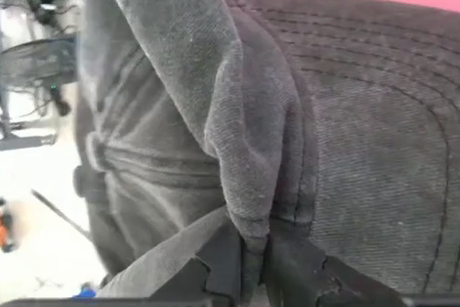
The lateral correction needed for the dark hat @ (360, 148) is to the right.
